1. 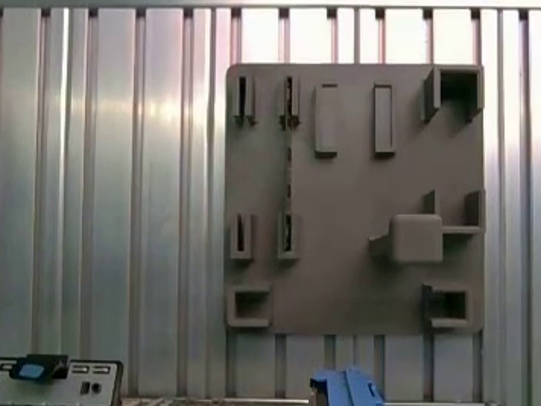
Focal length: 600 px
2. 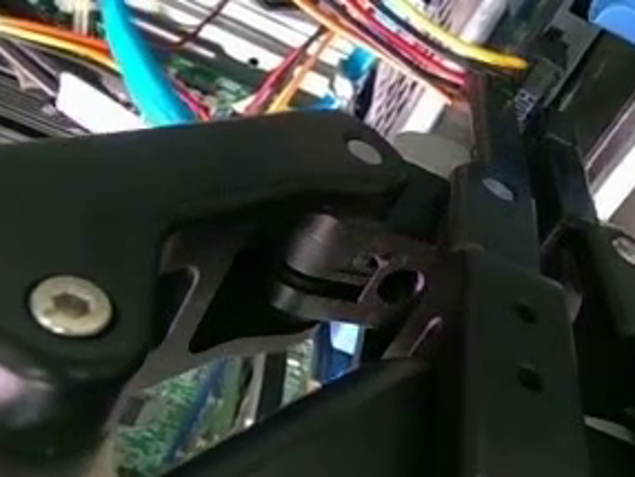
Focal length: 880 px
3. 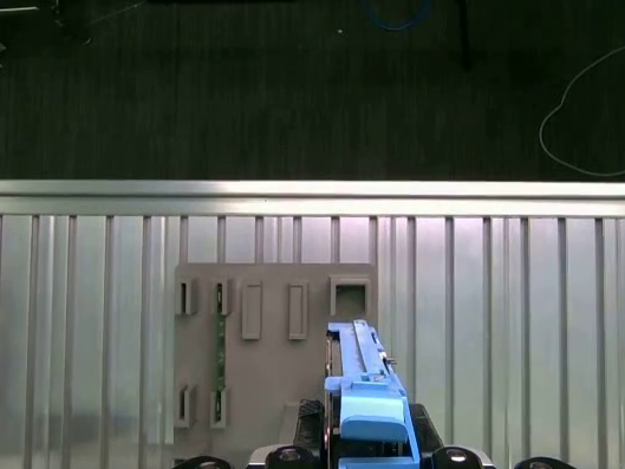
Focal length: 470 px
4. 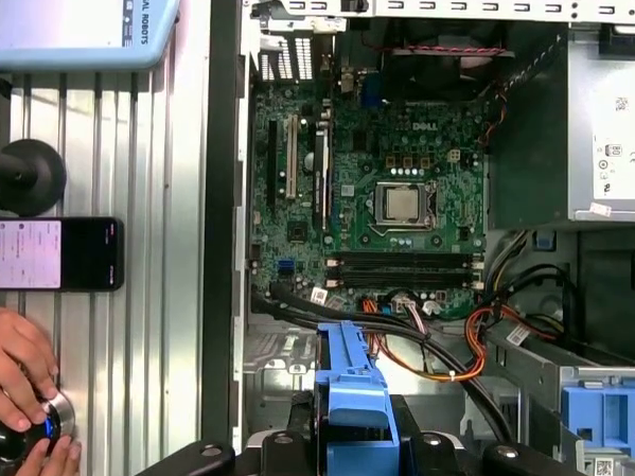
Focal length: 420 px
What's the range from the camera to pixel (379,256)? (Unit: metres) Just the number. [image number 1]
0.472

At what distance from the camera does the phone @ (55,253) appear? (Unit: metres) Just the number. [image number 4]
0.446

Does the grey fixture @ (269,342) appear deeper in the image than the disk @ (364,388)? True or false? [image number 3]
True.

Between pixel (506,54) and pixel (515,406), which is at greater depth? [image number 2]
pixel (506,54)

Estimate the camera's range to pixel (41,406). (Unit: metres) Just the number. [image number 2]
0.072

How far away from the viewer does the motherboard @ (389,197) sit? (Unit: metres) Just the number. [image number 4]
0.434

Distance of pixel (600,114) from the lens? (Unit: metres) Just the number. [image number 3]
1.290

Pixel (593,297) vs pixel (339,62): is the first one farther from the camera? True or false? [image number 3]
False.

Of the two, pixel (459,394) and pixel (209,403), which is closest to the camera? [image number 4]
pixel (209,403)

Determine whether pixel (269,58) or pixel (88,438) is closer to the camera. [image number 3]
pixel (88,438)

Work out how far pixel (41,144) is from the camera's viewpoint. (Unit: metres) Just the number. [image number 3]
1.356

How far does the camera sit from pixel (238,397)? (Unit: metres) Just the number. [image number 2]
0.351

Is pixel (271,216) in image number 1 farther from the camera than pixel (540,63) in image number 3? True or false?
False.

